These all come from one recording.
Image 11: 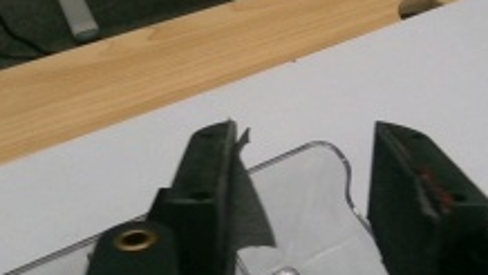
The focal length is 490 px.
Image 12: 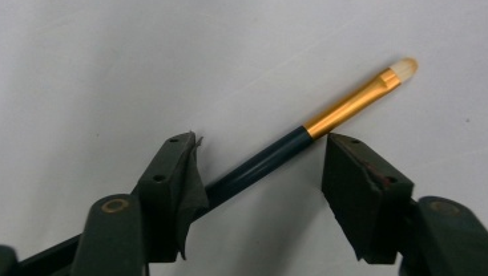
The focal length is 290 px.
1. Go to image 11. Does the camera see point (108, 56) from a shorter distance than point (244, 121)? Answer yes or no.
no
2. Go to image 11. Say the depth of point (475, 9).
Along the camera's viewing axis, point (475, 9) is 0.379 m out.
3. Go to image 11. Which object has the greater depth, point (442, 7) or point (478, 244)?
In terms of distance to the camera, between point (442, 7) and point (478, 244) the larger belongs to point (442, 7).
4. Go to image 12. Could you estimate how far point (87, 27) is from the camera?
From the lens, point (87, 27) is about 0.101 m away.
